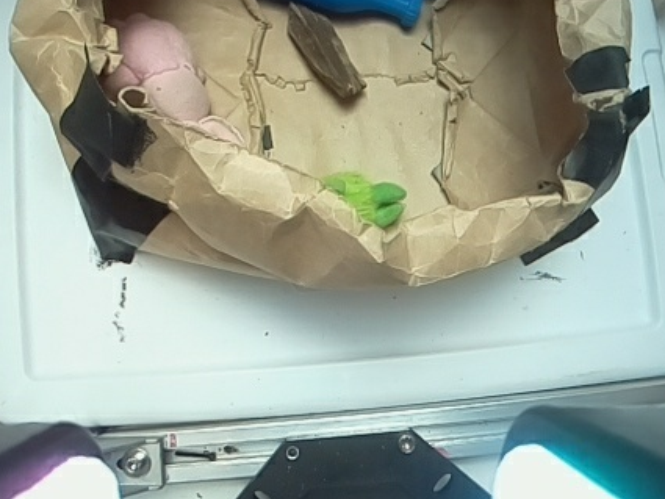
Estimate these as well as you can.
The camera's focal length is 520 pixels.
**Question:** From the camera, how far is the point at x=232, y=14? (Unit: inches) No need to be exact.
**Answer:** It's 12 inches away.

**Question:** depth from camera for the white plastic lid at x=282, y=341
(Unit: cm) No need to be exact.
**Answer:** It's about 28 centimetres away.

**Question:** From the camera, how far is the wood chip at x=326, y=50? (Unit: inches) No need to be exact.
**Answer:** Approximately 11 inches.

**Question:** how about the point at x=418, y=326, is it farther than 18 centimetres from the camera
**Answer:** yes

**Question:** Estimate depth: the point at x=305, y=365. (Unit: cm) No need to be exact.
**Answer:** Its depth is about 28 centimetres.

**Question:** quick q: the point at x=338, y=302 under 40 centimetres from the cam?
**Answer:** yes

